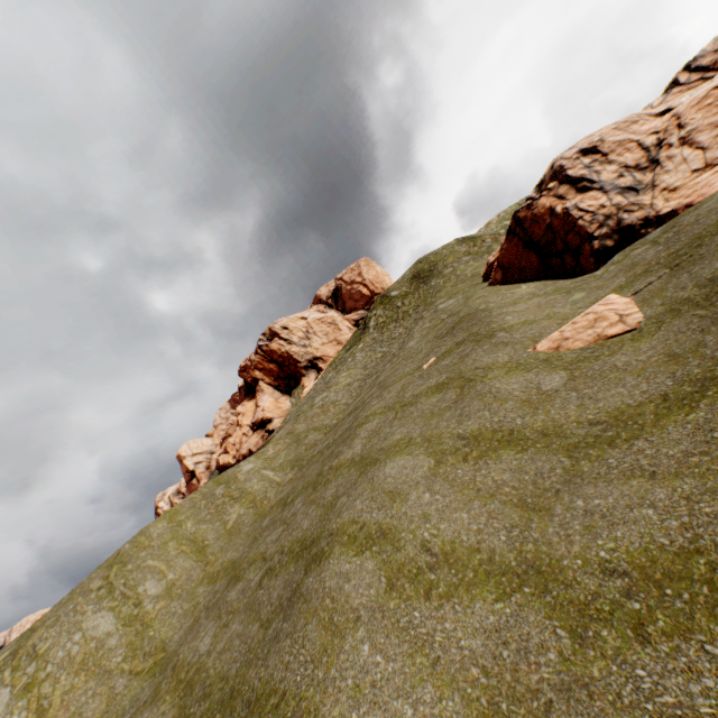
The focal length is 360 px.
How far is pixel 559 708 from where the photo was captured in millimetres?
3967

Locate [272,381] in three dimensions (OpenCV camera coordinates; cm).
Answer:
(-1197, 317, 4941)

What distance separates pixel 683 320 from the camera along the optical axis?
789cm

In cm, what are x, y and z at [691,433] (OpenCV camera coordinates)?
(518, 116, 559)

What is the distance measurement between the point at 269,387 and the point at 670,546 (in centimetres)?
4744

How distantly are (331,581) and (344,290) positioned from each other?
4763 cm

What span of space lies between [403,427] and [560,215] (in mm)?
13773

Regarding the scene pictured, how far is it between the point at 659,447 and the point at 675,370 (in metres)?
2.02

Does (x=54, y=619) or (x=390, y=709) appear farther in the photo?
(x=54, y=619)

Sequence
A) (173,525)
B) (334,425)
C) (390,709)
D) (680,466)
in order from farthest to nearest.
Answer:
(334,425), (173,525), (680,466), (390,709)

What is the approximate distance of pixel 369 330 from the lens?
40.7m

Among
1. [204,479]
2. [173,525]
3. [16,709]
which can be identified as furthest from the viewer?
[204,479]

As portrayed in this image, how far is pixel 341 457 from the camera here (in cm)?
1429

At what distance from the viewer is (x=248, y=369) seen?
52.0 metres

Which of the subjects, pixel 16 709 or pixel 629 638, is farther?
pixel 16 709

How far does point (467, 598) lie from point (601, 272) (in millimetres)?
13937

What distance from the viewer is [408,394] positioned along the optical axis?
1513cm

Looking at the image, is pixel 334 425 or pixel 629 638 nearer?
pixel 629 638

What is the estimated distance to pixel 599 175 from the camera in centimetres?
1723

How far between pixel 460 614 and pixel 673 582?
2.87m

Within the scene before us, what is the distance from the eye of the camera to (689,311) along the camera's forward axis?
796cm

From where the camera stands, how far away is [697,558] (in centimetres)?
423

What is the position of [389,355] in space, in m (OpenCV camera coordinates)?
(2.58, -0.33, 29.97)
